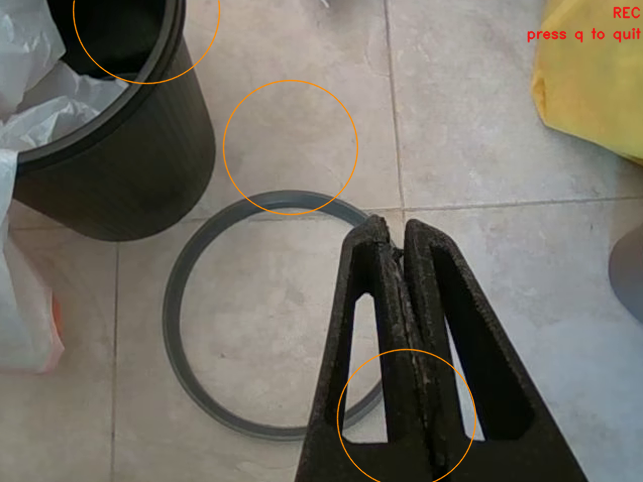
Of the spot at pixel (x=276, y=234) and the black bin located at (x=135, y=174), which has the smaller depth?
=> Going with the black bin located at (x=135, y=174).
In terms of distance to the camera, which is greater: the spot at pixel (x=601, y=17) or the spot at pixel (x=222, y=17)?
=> It's the spot at pixel (x=222, y=17).
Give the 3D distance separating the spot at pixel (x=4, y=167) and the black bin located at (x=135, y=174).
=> Around 11.2 cm, point to point.
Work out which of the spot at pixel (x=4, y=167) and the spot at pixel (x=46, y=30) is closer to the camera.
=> The spot at pixel (x=4, y=167) sits closer.
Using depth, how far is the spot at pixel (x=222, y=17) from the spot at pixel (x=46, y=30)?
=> Looks like 24.2 cm.
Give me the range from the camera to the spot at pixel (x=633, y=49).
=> The depth is 55.8 cm.
